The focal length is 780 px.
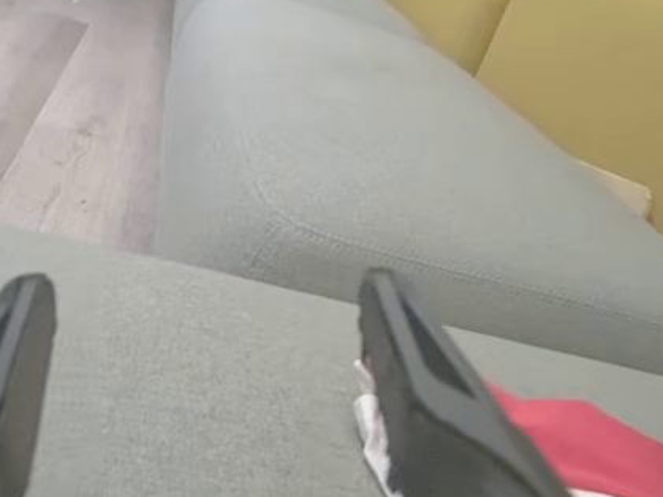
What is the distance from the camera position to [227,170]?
2.484ft

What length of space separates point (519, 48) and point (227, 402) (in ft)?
4.562

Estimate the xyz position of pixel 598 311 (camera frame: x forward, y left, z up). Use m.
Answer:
(0.735, -0.233, -0.055)

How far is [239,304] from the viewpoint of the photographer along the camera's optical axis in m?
0.432

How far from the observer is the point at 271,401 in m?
0.344

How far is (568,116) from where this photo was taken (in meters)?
1.349

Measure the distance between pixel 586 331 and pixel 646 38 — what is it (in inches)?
26.49

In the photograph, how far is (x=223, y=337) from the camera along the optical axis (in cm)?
38.3

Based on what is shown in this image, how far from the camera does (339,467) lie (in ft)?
1.053

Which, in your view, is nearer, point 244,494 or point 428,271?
point 244,494

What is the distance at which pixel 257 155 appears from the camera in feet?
2.482

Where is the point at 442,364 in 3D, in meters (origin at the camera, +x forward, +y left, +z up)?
(0.092, -0.012, -0.013)

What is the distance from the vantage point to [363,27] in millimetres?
1477

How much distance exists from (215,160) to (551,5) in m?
0.971

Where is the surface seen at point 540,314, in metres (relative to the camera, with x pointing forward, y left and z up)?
(0.714, -0.178, -0.057)

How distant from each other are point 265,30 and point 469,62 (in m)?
0.722

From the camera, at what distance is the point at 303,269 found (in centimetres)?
65.0

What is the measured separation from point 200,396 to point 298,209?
0.358m

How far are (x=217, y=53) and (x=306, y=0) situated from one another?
19.26 inches
